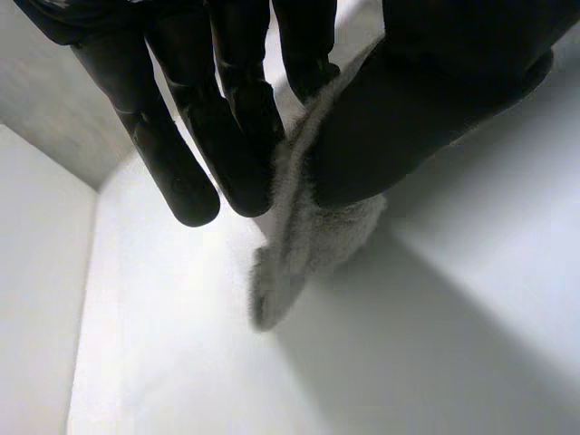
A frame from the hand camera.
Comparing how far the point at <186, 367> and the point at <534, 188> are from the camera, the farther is the point at <186, 367>.
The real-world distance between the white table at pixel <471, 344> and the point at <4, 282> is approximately four hundred forty-two millimetres.
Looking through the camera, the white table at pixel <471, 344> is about one hundred sixty-eight millimetres away.
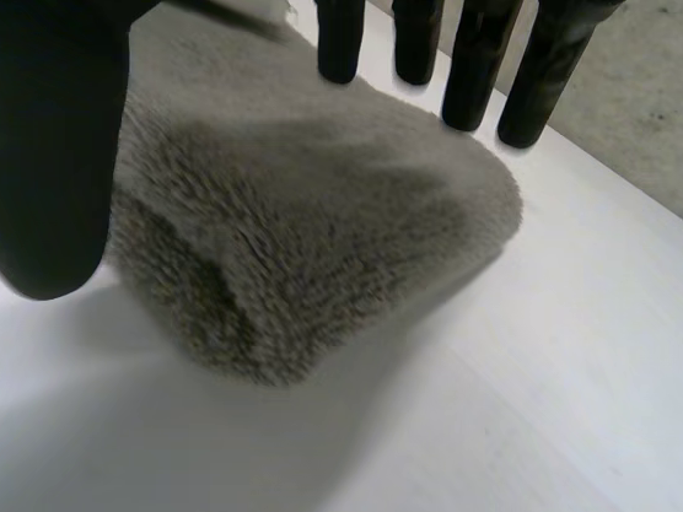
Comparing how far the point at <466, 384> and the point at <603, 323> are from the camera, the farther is the point at <603, 323>.
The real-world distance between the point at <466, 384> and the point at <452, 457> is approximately forty-six millimetres.
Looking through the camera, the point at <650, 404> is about three hundred twenty-one millimetres away.
